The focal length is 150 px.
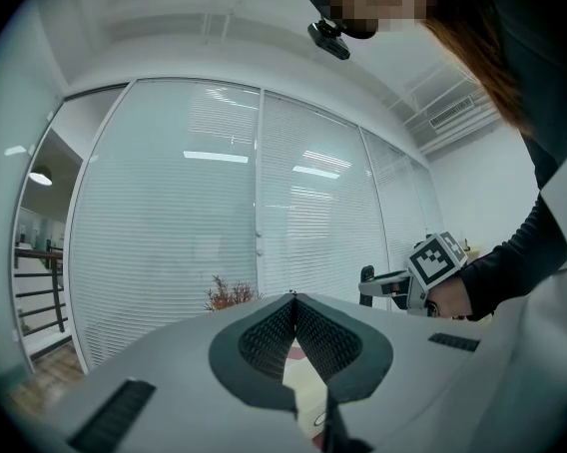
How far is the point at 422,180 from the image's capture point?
72.54 inches

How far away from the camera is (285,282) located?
0.776 m

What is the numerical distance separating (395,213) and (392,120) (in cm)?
205.9

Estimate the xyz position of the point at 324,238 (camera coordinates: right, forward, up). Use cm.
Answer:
(25.7, 91.1, -7.9)

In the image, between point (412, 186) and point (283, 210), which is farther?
point (412, 186)

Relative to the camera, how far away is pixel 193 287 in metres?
0.615

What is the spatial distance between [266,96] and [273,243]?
115.9cm

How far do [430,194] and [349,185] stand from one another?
2172mm

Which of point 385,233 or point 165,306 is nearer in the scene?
point 165,306

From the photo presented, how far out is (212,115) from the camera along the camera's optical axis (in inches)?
31.04

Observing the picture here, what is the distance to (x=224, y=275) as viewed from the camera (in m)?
0.677

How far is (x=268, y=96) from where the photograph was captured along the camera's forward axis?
987mm

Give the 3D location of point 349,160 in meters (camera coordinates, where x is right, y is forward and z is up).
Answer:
(0.567, 1.156, 0.573)

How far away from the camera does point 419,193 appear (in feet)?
5.441

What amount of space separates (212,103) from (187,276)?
108.1 centimetres

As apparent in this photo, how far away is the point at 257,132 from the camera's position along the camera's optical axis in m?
0.884

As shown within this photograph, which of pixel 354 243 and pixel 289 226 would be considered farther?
pixel 354 243

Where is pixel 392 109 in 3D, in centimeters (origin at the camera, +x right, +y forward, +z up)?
(212.1, 205.5, 232.1)

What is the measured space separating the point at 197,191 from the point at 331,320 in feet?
2.660

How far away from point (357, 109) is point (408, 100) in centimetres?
153.1

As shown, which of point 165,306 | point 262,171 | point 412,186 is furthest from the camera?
point 412,186

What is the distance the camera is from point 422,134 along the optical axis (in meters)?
2.143

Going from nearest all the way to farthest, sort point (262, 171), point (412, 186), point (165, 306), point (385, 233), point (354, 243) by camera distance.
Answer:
1. point (165, 306)
2. point (262, 171)
3. point (354, 243)
4. point (385, 233)
5. point (412, 186)
